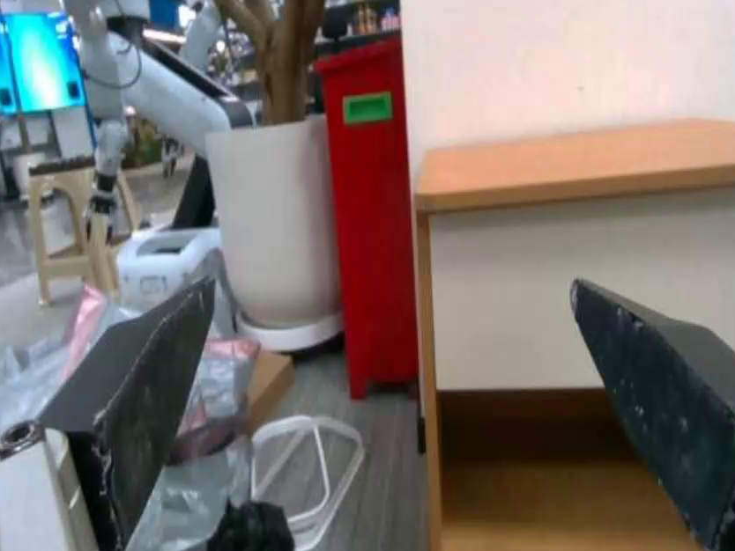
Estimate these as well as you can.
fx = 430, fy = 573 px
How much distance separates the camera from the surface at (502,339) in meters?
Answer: 0.422
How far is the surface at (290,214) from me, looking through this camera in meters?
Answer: 1.014
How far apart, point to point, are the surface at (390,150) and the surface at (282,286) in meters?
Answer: 0.384
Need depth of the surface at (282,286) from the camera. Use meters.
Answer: 1.071
